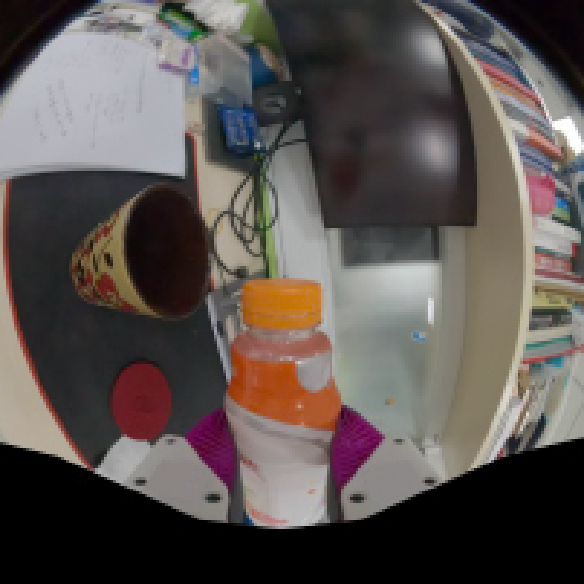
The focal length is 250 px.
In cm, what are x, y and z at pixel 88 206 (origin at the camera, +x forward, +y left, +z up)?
(15.1, 17.2, 7.5)

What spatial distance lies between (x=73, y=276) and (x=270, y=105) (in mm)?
476

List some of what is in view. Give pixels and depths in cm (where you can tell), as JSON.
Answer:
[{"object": "bottle", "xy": [281, 411], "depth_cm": 9.3}, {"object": "white board", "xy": [88, 93]}, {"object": "black mat", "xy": [88, 325], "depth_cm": 15.3}, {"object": "dark monitor", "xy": [371, 99], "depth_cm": 32.4}, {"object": "dark brown mug", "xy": [143, 255], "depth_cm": 17.4}]

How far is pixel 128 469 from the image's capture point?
5.99 inches

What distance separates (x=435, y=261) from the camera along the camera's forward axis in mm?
491

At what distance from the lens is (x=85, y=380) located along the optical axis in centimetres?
14.1

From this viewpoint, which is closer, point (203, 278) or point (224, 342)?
point (203, 278)

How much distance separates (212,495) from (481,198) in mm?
555

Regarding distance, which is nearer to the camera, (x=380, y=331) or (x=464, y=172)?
(x=464, y=172)

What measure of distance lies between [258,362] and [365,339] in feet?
1.713

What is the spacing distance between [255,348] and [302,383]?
0.075 ft

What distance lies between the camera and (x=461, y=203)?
0.379 m

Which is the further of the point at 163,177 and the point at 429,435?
the point at 429,435

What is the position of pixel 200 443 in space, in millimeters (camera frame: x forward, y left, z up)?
(88, 38, -64)

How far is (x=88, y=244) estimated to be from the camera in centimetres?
12.3

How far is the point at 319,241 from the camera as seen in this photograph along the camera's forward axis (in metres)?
0.525

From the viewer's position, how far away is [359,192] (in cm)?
41.8

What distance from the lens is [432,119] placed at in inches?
12.31
